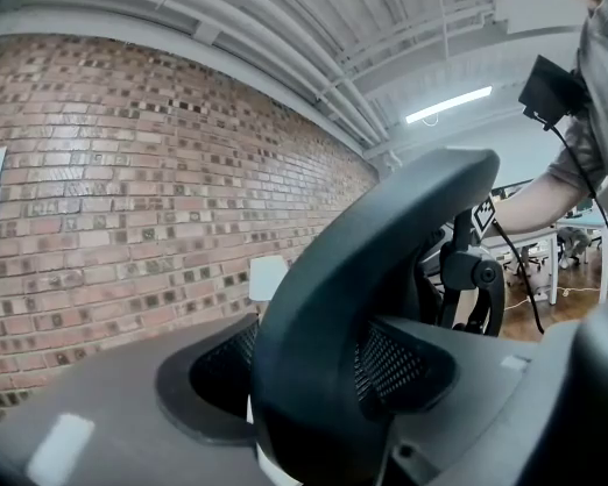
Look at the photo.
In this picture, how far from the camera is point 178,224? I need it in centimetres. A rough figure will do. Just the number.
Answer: 63
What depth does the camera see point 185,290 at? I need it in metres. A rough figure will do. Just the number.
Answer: 0.62
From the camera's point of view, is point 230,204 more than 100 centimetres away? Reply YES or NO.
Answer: NO
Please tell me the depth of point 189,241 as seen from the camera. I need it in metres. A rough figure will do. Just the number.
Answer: 0.66
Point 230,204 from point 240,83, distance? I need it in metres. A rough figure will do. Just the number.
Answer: 0.96
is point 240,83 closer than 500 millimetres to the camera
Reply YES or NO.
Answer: NO
